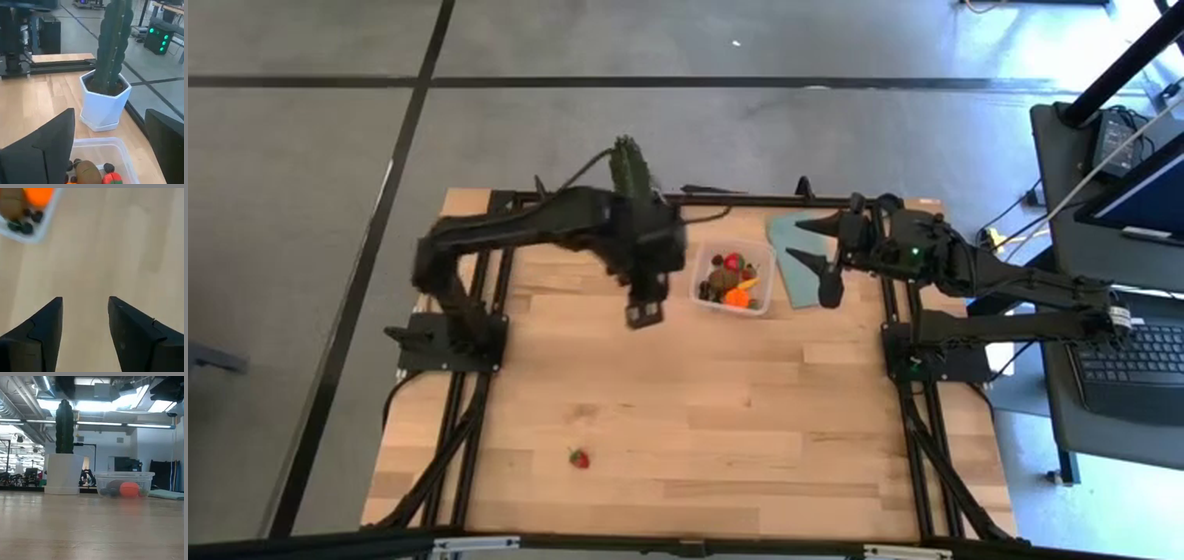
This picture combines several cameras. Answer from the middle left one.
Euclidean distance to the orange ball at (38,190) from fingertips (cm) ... 28.1
